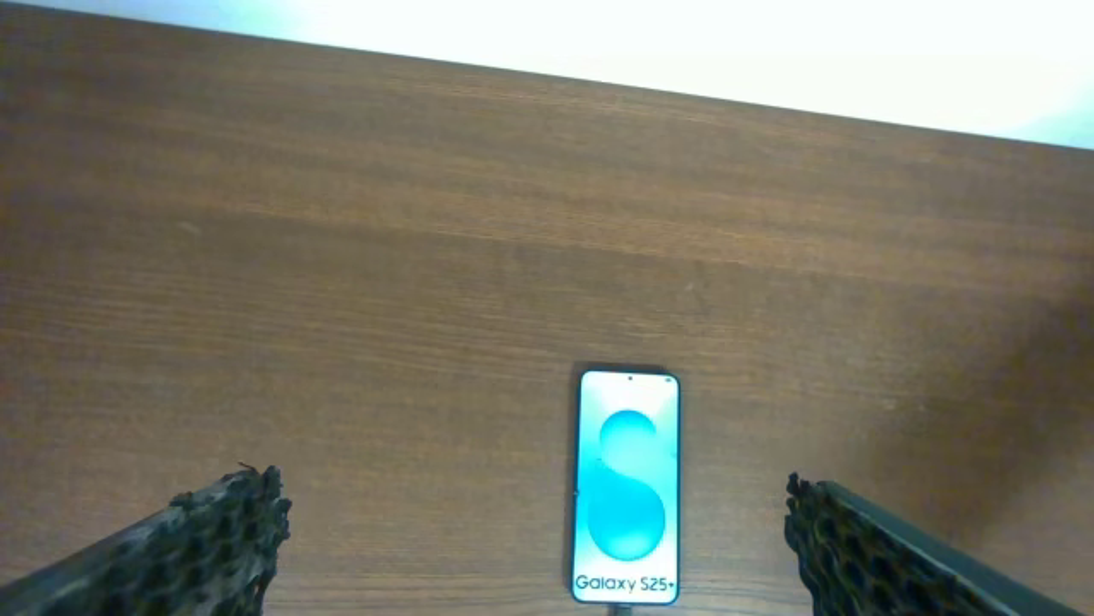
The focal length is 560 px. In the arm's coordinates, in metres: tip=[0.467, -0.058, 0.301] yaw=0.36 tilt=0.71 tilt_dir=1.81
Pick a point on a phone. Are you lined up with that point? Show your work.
Phone: pixel (628, 401)
Where the gripper would land if lowered straight down: (498, 461)
Gap right in the image ≈ 0.093 m
Gap up in the image ≈ 0.044 m
Image right, in the arm's axes = (cos(yaw), sin(yaw)) = (cos(0.36), sin(0.36)) = (0.936, 0.352)
Image up, in the arm's axes = (-sin(yaw), cos(yaw)) = (-0.352, 0.936)
Move = gap right × image right + gap up × image up = 0.093 × (0.936, 0.352) + 0.044 × (-0.352, 0.936) = (0.072, 0.074) m
Goal = tip + move = (0.467, -0.058) + (0.072, 0.074) = (0.539, 0.016) m
Length of the move = √(0.072² + 0.074²) = 0.103 m
Lined up (within 0.02 m)? 0.103 ≥ 0.02, so no
